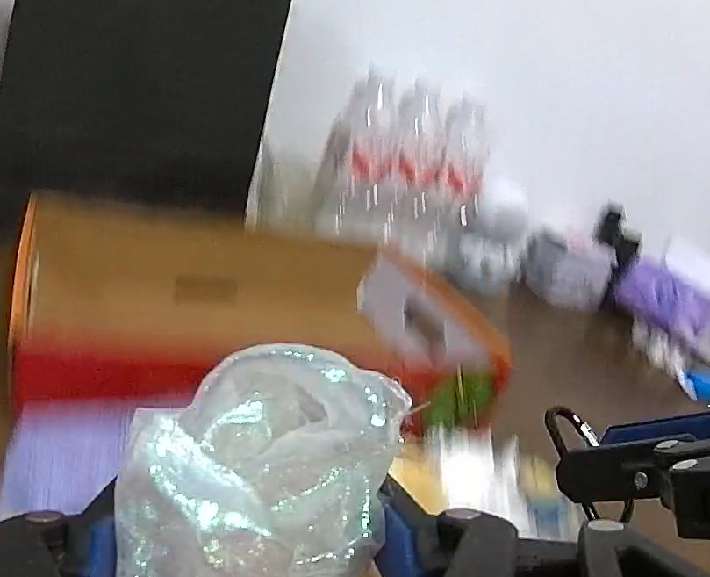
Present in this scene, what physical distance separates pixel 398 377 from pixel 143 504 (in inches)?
12.25

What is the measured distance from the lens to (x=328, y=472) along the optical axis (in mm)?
118

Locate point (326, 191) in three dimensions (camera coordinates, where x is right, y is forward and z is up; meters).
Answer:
(-0.031, 0.756, 0.113)

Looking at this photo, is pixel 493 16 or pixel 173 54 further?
pixel 493 16

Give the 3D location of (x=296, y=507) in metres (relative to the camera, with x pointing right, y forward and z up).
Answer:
(-0.010, 0.114, -0.039)

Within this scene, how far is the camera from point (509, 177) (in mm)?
884

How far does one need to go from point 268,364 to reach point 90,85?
0.517 metres

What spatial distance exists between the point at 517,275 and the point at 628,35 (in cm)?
39.9

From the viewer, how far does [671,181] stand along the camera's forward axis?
0.989 m

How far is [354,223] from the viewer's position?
31.01 inches

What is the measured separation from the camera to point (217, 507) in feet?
0.360

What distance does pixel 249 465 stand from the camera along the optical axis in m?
0.116

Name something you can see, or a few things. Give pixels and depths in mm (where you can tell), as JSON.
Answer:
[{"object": "open orange cardboard box", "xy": [190, 284], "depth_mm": 575}, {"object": "crumpled iridescent plastic bag", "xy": [259, 501], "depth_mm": 112}, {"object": "black paper bag", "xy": [145, 70], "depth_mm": 561}, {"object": "carabiner", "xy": [582, 428]}]

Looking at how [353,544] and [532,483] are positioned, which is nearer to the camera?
[353,544]

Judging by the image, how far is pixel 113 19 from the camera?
0.534 m

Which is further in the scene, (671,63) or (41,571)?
(671,63)

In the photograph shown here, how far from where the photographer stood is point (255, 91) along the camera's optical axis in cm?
60.1

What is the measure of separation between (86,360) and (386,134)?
1.667ft
